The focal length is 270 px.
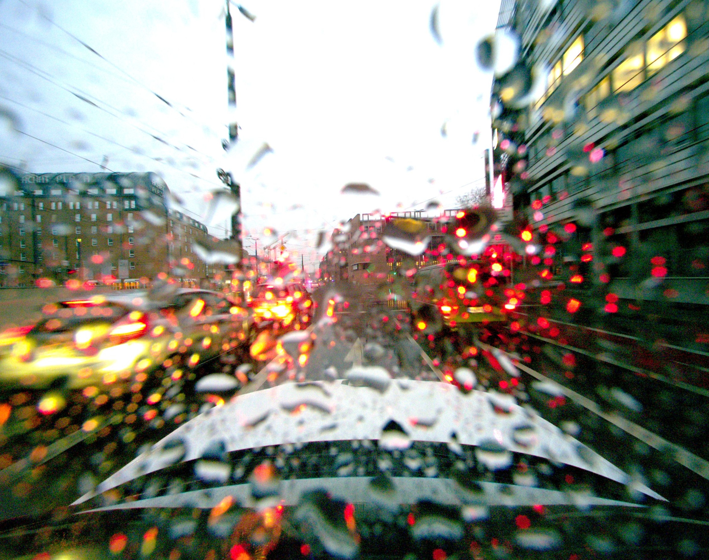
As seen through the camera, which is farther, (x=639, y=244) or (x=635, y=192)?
(x=639, y=244)

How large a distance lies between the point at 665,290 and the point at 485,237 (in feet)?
36.2

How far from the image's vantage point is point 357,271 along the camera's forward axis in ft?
260

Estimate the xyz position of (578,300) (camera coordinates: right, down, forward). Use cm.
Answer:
(1114, 109, 1350)

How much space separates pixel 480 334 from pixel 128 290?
20.9 feet

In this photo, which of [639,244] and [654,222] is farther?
[639,244]

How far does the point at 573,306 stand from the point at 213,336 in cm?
1420

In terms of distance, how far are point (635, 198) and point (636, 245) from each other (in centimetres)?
195

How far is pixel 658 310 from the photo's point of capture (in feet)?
30.3

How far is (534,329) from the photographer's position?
1961 cm

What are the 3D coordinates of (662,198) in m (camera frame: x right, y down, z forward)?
(12.70, -3.30, 11.13)

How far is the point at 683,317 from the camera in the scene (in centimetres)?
799

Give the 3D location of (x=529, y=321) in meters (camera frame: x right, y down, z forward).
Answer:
(12.70, 3.16, 19.85)

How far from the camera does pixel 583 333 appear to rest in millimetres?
6785

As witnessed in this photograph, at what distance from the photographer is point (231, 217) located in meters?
11.4

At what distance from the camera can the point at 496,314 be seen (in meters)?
6.10

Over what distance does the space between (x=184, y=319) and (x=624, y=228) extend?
1814cm

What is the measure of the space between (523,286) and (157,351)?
2260 centimetres

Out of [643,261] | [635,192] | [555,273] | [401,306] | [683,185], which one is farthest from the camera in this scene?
[555,273]

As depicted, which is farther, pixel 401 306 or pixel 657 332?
pixel 657 332

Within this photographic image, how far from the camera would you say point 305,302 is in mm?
8606

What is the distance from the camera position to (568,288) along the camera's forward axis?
18.9 meters

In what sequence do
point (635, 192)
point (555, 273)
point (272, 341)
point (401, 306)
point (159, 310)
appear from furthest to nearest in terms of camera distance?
point (555, 273) > point (635, 192) > point (272, 341) > point (401, 306) > point (159, 310)
